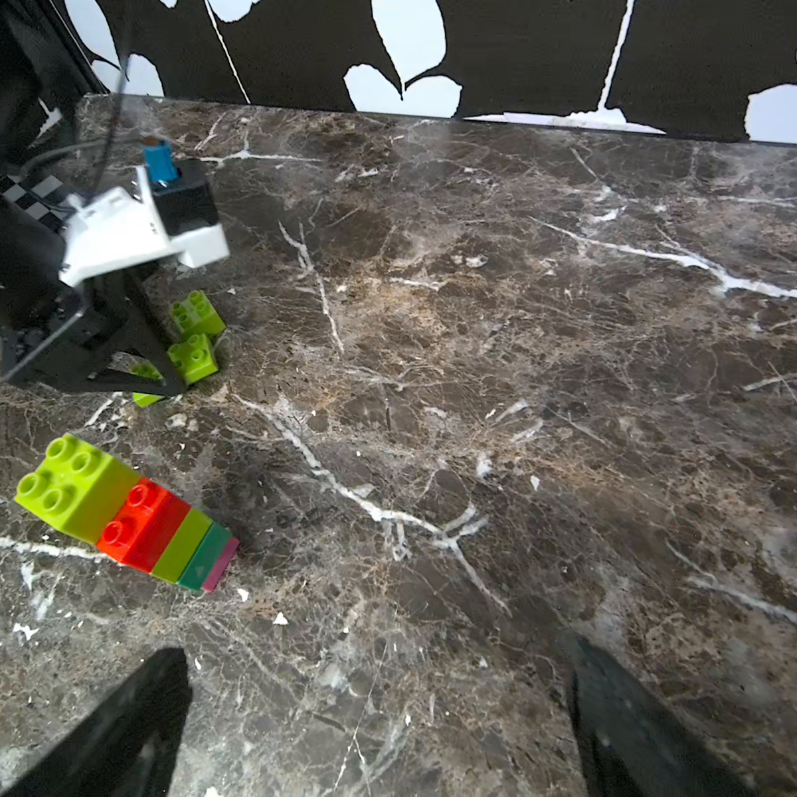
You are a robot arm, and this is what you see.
**Question:** A horizontal scan of the image sees the small lime brick at x=76, y=488 before the long lime brick at x=196, y=524. At which edge, right or left, does the scan finish?
A. left
B. right
**Answer:** B

**Question:** Which direction, left or right, do you sweep the small lime brick at x=76, y=488 to get it farther from the gripper, as the camera sees it?
A. left
B. right
**Answer:** A

